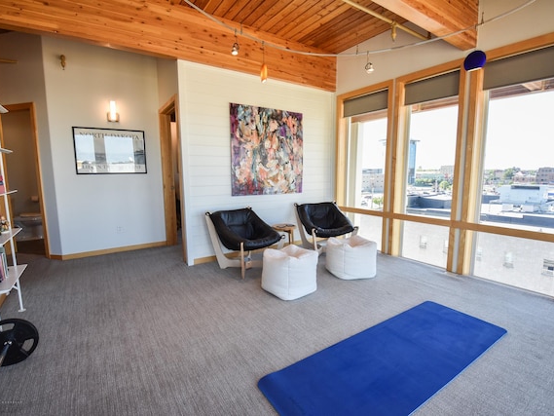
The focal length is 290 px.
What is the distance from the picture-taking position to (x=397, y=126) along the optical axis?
428 cm

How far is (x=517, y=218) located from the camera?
10.7 feet

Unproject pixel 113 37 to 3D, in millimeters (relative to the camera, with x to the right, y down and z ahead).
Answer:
(-1837, -1913, 3191)

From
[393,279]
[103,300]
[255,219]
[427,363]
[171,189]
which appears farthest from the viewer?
[171,189]

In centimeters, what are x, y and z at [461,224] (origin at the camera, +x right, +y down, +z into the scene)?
(235, 21, 365)

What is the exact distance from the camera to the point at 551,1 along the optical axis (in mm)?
2850

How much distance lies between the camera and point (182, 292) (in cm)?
322

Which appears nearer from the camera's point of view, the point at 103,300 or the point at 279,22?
the point at 103,300

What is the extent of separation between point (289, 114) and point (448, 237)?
9.92ft

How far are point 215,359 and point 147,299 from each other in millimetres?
1350

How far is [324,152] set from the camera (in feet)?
17.5

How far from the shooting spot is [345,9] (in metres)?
3.66

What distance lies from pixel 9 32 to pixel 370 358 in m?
6.22

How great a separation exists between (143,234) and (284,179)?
2654 mm

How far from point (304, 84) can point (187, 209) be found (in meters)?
2.87

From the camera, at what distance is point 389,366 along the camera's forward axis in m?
1.99

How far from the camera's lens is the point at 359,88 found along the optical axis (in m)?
4.79

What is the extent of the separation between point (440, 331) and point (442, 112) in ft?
9.71

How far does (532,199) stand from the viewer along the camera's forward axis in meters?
3.19

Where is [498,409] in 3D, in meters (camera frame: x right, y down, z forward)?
(1.27, 1.15, 1.64)

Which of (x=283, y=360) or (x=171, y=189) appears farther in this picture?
(x=171, y=189)

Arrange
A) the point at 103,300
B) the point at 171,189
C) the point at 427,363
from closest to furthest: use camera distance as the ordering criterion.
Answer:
the point at 427,363, the point at 103,300, the point at 171,189

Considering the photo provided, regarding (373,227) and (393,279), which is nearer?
(393,279)
